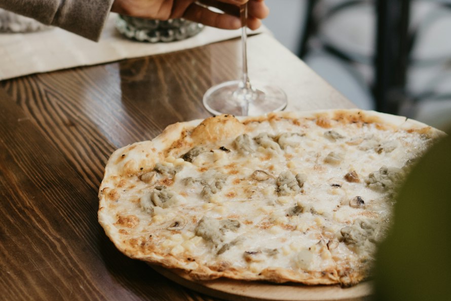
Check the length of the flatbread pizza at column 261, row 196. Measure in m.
0.289 meters

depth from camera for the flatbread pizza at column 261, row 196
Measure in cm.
109.5 centimeters

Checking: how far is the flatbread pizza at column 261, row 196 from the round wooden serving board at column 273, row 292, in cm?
11.4 centimeters

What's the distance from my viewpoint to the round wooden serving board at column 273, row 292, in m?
1.003 meters

